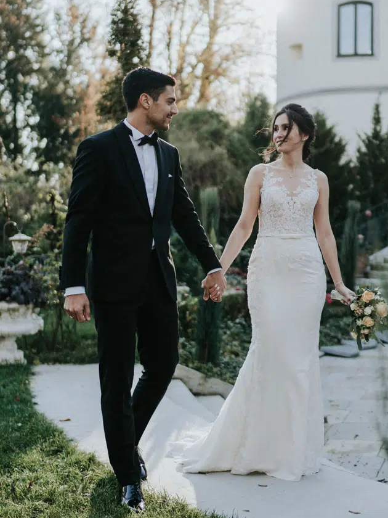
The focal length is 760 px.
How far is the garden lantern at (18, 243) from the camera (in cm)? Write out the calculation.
Endpoints: (8, 239), (31, 239)
Physical size: about 29.3 cm
Size in pixels = 31 - 8 = 23 px
Distance from the camera = focal length * physical size / size in pixels = 760 * 29.3 / 23 = 968.2 cm
